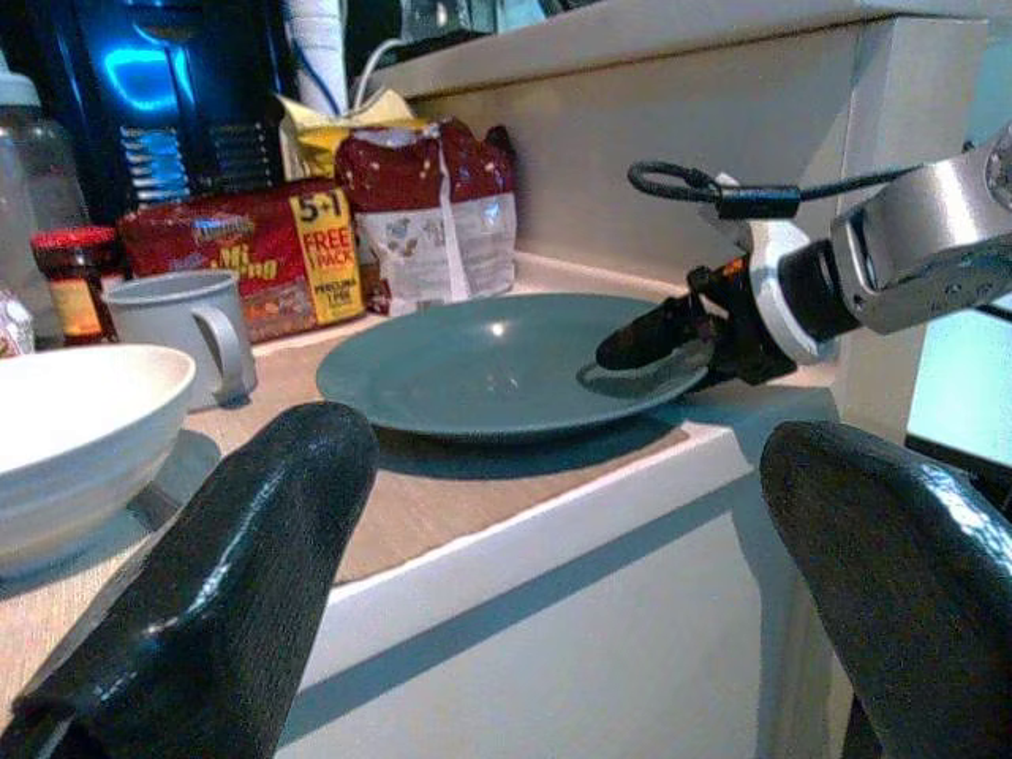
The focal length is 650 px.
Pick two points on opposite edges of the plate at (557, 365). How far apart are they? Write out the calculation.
Actual span ~ 21.9 cm
Edge pixels: (316, 380), (709, 357)
Apparent span = sqrt((709 - 316)**2 + (380 - 357)**2) = 394 px
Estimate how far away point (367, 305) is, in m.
0.609
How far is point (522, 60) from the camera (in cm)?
54.4
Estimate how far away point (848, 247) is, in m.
0.287
